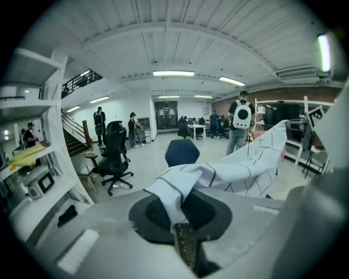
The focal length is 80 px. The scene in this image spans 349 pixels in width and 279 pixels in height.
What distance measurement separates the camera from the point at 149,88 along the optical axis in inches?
138.94

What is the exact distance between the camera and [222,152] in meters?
2.566

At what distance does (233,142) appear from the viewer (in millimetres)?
1634

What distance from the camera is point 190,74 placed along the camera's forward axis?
1.993 metres

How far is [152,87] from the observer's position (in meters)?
3.543

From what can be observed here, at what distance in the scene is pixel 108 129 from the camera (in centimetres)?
88.5

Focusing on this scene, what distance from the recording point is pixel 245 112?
1.126 meters

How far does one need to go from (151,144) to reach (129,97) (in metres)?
2.633

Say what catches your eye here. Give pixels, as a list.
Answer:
- tablecloth (240,167)

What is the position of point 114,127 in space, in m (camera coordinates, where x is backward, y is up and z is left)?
(-0.962, 0.206, 0.854)

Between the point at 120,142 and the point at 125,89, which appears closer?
the point at 120,142

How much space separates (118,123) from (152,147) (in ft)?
7.959

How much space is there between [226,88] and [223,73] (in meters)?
1.602

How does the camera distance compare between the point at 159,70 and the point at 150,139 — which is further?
the point at 150,139

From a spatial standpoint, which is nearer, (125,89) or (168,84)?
(125,89)

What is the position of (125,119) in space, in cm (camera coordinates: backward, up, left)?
(-365.4, 119.4, 257.9)

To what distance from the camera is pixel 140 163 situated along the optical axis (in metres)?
2.095

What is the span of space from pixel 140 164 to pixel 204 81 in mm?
4173
